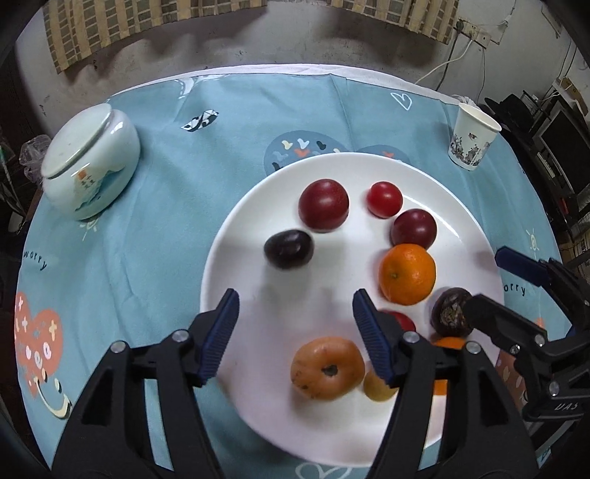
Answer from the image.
Between the orange-brown fruit located at [326, 367] and the blue tablecloth located at [147, 258], the one closer to the camera is the orange-brown fruit.
Relative to the camera, the white plate located at [229, 235] sits at a depth of 0.152 m.
Measured in 3D, the distance from the patterned paper cup located at [472, 136] to the black plum located at [289, 248] is 0.281 m.
By my estimate, the black plum located at [289, 248] is 0.150 m from the camera.
From where the picture was taken, the small red tomato located at [385, 199] is about 0.177 m away.
The distance from the camera to the dark red plum located at [414, 228] is 0.159 m.
Seen from the camera, the patterned paper cup located at [472, 136] lies at a depth of 0.209 m.
Between point [364, 392] and point [382, 221], the one that lies farther from the camera is point [382, 221].
